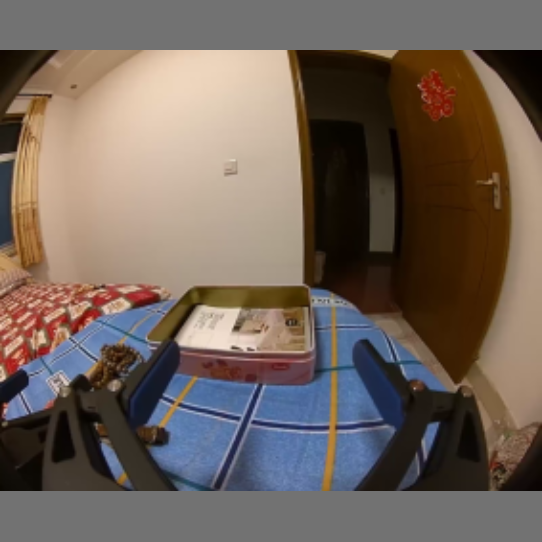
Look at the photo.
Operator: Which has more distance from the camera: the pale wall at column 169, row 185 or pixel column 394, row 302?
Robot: Pixel column 394, row 302.
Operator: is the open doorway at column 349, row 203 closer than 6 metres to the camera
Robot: Yes.
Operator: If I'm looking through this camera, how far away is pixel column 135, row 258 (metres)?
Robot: 1.43 metres.
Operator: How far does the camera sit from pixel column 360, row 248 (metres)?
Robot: 2.71 metres.
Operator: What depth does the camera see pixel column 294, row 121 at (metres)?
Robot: 0.98 metres.
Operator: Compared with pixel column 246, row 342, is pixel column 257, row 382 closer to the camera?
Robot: Yes.
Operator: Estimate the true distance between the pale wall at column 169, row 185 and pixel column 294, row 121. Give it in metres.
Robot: 0.92 metres.
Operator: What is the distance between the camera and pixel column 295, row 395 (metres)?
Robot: 0.19 metres.
